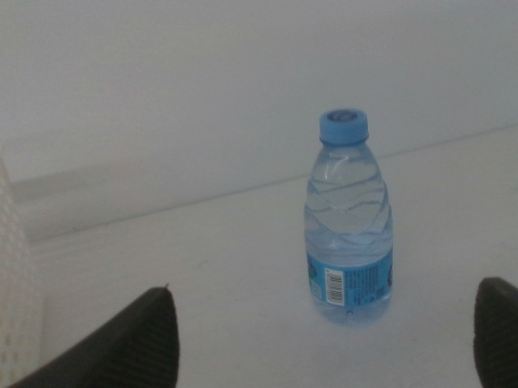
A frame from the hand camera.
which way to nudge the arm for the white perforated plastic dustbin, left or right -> left
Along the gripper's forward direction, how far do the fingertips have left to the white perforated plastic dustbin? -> 6.7 inches
